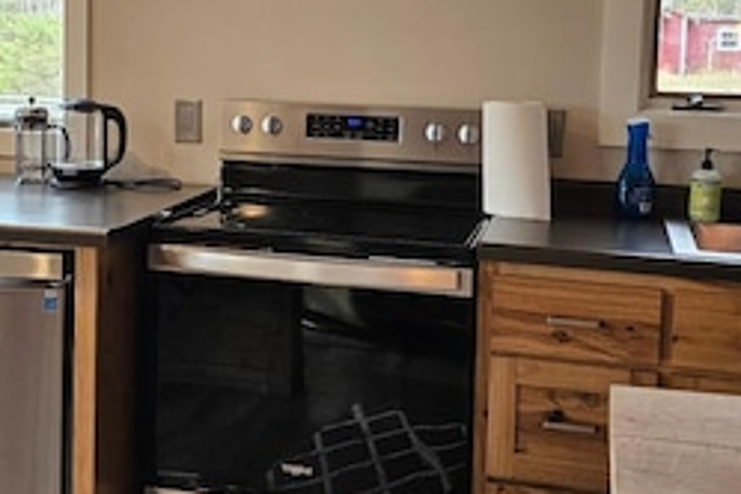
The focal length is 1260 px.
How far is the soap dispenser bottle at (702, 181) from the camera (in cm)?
278.5
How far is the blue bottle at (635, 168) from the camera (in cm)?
284.2
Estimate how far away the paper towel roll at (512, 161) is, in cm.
283.4
